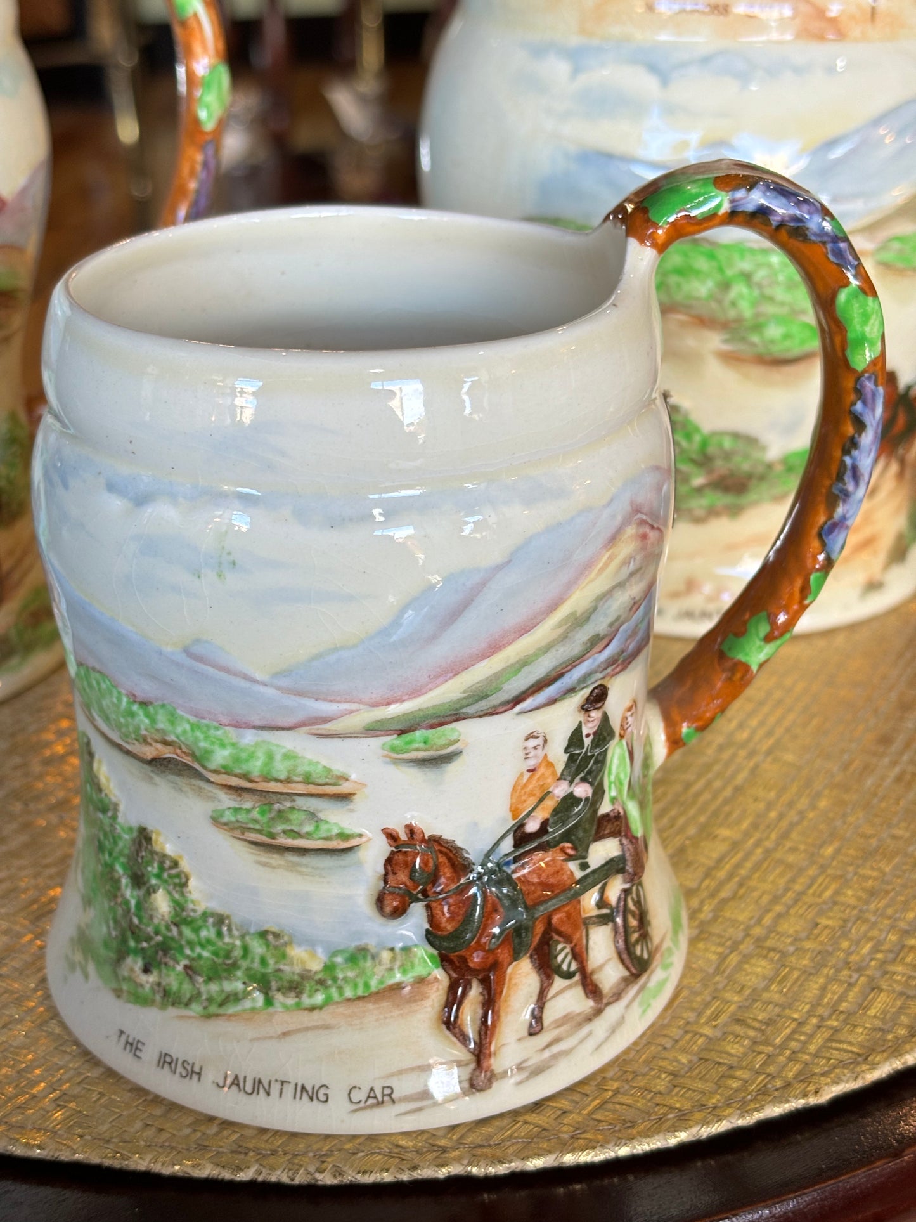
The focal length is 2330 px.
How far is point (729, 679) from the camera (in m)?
0.413
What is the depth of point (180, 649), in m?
0.361
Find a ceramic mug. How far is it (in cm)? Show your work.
Position in the image: (393, 638)
Opposite edges: (276, 1122), (496, 220)
Apparent size = sqrt((496 - 276)**2 + (1122 - 220)**2) = 928 px
Real size ~ 15.0 cm
Depth = focal length * real size / apparent size = 2330 * 15.0 / 928 = 37.7 cm
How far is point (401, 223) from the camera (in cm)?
42.3
